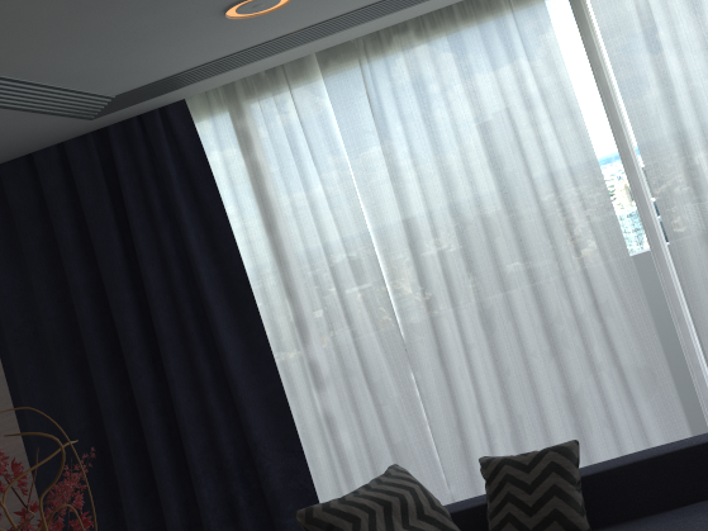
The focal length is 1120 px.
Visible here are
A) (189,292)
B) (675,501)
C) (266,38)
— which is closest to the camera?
(675,501)

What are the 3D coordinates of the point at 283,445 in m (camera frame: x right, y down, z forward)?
(-0.32, 0.82, 5.34)

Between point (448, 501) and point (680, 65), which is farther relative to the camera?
point (448, 501)

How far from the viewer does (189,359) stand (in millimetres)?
5429

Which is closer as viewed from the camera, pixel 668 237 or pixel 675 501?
pixel 675 501

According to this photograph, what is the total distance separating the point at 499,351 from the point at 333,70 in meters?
1.51

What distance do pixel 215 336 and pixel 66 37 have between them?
1911mm

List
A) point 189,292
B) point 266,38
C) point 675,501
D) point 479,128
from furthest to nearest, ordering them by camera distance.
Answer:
point 189,292 > point 479,128 > point 266,38 > point 675,501

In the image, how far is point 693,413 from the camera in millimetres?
4988

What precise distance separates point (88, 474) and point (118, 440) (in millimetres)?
233

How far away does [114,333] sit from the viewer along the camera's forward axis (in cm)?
557

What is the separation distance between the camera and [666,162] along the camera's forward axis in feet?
15.8

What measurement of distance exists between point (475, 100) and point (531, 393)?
1.34m

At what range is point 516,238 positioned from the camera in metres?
5.01

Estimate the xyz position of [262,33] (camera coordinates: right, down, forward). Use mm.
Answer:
(-369, -938, 4514)

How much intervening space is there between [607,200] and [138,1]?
2298mm

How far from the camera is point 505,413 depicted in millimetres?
5091

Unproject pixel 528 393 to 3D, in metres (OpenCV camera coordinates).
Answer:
(0.79, 0.58, 5.08)

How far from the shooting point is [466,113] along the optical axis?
5.12m

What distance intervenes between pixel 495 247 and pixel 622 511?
1.31m

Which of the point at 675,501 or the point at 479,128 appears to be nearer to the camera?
the point at 675,501

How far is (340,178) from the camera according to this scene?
5.24 m

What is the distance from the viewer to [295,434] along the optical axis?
17.5 ft
